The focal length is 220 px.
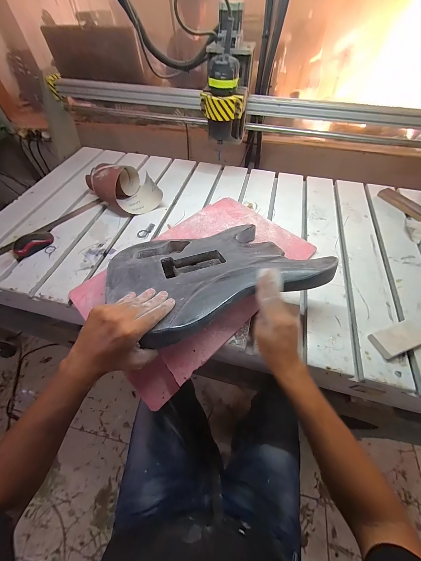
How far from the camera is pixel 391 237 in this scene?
0.611m

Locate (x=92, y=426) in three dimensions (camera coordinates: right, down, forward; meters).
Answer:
(-0.559, 0.691, 1.025)

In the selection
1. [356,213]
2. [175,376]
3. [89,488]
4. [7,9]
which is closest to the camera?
[175,376]

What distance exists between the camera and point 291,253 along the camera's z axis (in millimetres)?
570

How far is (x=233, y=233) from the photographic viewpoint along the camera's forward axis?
1.780ft

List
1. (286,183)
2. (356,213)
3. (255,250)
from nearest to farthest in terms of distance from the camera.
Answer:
(255,250) < (356,213) < (286,183)

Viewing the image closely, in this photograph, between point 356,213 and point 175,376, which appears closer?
point 175,376

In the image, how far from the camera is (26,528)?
820 millimetres

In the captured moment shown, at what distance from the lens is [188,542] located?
295mm

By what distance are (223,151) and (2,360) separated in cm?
159.5

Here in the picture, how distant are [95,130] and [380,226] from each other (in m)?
1.221

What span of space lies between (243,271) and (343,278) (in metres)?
0.294

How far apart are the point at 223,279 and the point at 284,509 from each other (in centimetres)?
53.3

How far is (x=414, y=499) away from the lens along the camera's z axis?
0.866m

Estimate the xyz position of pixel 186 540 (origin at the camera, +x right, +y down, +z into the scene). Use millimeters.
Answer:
(-33, 362, 301)

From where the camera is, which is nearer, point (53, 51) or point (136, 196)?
point (136, 196)

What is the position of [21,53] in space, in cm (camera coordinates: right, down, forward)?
(-138.7, -166.1, 158.3)

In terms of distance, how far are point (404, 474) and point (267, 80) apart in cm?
160.6

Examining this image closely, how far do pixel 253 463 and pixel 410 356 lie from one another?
420 mm

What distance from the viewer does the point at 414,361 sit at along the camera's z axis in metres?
0.426

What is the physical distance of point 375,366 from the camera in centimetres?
41.8

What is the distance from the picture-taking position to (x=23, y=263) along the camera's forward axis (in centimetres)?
56.1

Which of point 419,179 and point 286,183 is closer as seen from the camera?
point 286,183
